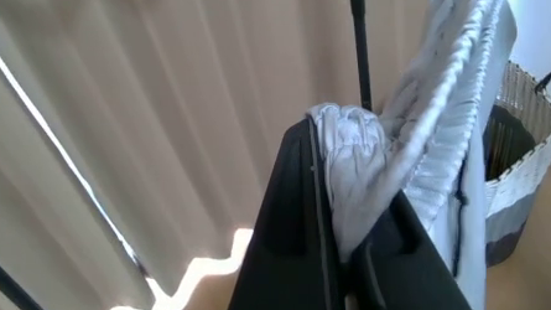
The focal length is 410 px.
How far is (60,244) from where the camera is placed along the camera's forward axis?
3.172ft

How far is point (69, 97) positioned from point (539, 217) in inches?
50.76

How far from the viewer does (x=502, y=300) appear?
3.314 ft

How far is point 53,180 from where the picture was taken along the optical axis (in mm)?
856

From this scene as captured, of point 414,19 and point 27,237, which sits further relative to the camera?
point 414,19

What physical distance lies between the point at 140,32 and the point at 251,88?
0.295m

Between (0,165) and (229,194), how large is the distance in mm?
529

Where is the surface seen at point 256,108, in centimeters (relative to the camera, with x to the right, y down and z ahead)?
(-4.6, -11.9, 103.4)

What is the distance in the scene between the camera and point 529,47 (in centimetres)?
128.3

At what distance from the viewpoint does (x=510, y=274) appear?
1.057m

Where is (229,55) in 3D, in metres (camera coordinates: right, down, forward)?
(-0.104, -0.229, 0.925)

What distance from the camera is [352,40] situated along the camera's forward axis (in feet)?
3.561

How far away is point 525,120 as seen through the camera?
993 mm

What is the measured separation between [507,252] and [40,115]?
44.03 inches

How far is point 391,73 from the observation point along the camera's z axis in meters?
1.273

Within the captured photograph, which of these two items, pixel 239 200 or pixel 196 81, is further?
pixel 239 200

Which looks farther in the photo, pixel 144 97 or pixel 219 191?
pixel 219 191

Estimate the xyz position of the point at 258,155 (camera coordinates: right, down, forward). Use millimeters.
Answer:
(-46, 1, 1105)

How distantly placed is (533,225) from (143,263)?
1120 millimetres

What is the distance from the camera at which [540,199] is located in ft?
3.989

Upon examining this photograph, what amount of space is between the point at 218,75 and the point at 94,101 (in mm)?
266
